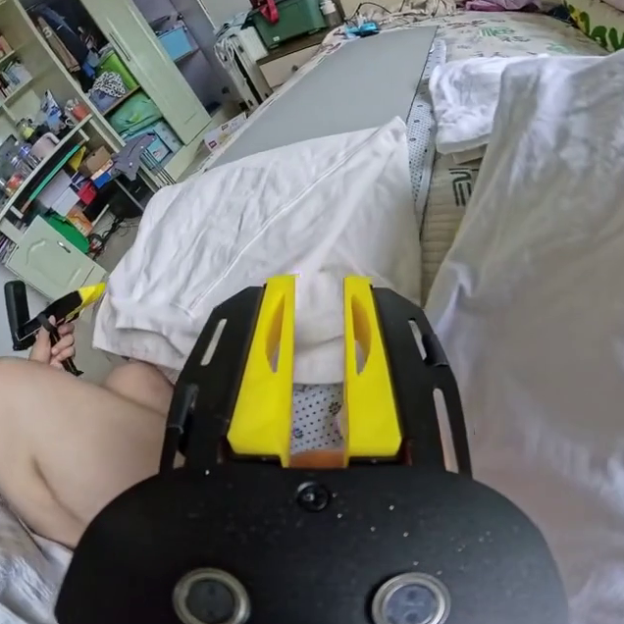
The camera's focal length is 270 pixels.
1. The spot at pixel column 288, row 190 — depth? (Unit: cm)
about 35.2 cm
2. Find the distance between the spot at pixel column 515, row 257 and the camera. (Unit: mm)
about 111 mm
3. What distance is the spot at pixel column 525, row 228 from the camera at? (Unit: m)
about 0.107 m
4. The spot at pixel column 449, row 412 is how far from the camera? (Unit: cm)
about 6.7 cm
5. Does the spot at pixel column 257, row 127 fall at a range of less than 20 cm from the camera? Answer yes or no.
no
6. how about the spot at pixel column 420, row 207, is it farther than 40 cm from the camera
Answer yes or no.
no
